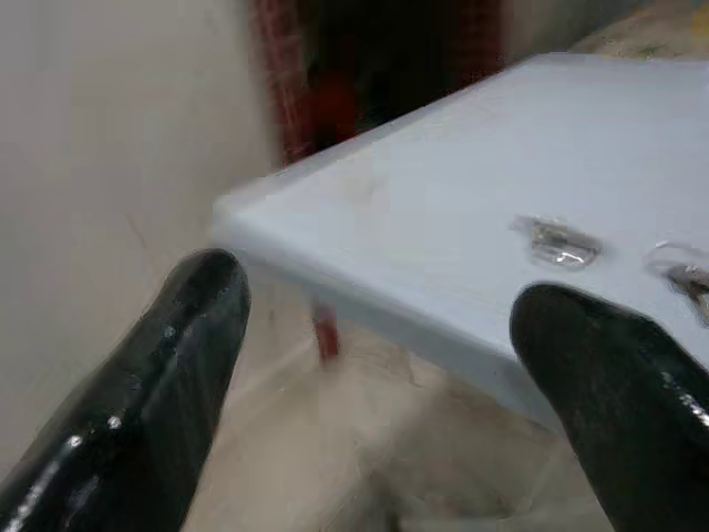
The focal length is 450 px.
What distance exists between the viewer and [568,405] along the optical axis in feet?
0.275

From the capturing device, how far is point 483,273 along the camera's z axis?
318 millimetres

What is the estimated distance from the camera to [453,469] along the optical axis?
95.1 cm

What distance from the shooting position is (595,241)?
13.16 inches

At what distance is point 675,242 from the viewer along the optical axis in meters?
0.324

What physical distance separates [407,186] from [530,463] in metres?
0.759

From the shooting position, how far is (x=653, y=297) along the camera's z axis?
278mm

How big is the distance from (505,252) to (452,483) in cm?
74.5

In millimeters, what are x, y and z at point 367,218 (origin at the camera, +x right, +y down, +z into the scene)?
(3, -41, 404)

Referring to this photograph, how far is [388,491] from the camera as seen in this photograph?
3.027ft

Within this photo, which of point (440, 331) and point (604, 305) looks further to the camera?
point (440, 331)

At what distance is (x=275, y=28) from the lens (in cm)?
83.9

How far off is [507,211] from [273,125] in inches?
24.70

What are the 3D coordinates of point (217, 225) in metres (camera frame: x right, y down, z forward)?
(-0.140, -0.038, 0.434)

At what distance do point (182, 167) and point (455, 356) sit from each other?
70.8 centimetres

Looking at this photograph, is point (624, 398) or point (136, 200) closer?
point (624, 398)

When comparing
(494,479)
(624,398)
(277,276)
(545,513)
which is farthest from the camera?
(494,479)

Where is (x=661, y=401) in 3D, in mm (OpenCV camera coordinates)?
(41, 19, 63)

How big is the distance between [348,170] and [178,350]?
1.485ft

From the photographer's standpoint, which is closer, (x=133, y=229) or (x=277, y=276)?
(x=277, y=276)

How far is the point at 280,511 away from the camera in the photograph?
91.1cm

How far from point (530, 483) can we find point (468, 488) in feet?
0.402

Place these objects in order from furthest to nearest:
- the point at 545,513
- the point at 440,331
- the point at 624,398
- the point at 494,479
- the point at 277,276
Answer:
the point at 494,479
the point at 545,513
the point at 277,276
the point at 440,331
the point at 624,398
